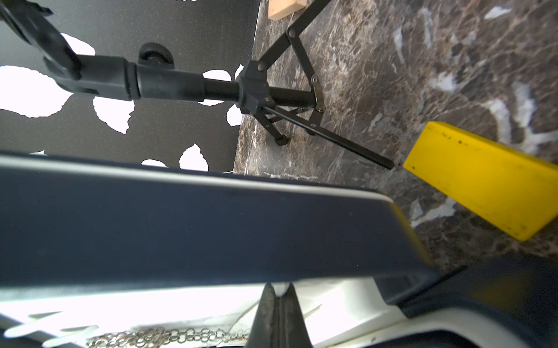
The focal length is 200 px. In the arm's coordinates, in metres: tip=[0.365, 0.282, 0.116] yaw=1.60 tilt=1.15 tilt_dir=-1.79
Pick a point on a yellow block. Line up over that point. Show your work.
Yellow block: at (483, 186)
Spot straight below the gripper: (410, 241)
Offset right in the image ≈ 0.032 m
Offset up in the image ≈ 0.047 m
Image right, in the arm's axes = (cos(yaw), sin(yaw)) = (cos(1.60), sin(1.60)) = (-0.029, 1.000)
Image up, in the arm's axes = (-sin(yaw), cos(yaw)) = (-1.000, -0.029)
Move = offset right · image right + offset up · image up = 0.032 · (-0.029, 1.000) + 0.047 · (-1.000, -0.029) = (-0.048, 0.031) m
Goal = tip + move = (0.365, 0.282) + (-0.048, 0.031) = (0.317, 0.313) m
Distance to move = √((-0.048)² + 0.031²) = 0.057 m
Already lined up (within 0.02 m)? 0.057 ≥ 0.02, so no
